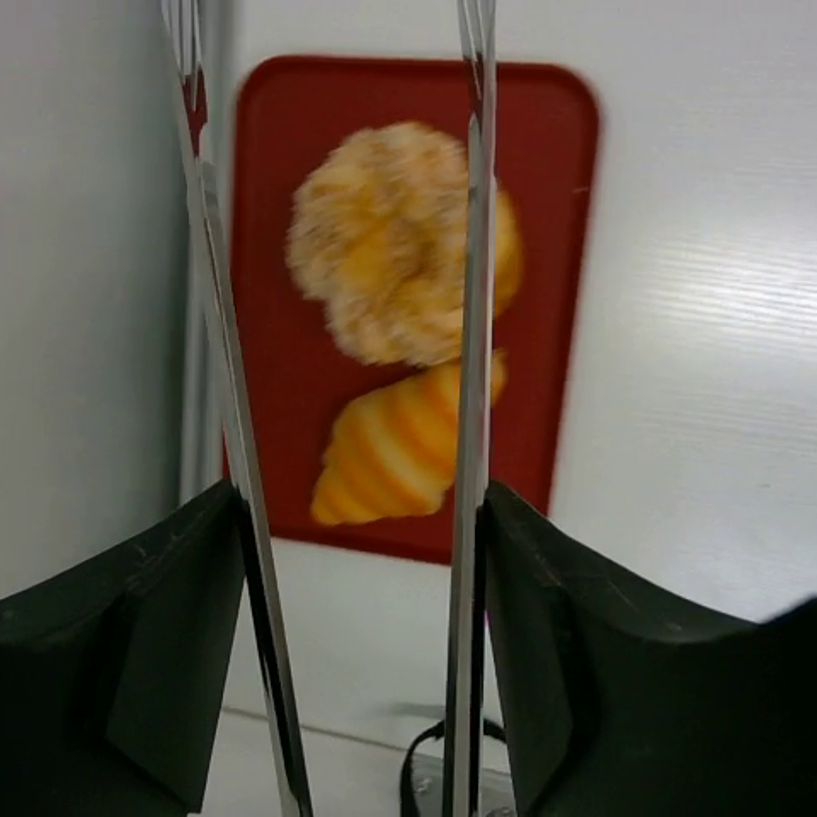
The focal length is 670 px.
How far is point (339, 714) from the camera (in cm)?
48.8
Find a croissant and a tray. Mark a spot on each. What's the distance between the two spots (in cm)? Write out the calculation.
Croissant: at (388, 458), depth ≈ 39.2 cm
Tray: at (302, 102), depth ≈ 40.6 cm
Difference in the image plane ≈ 22.3 cm
Depth difference = 40.6 − 39.2 = 1.4 cm
Distance = √(difference in the image plane² + depth difference²) = √(22.3² + 1.4²) = 22.3 cm
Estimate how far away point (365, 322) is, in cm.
35.2
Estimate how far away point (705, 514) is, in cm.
41.1
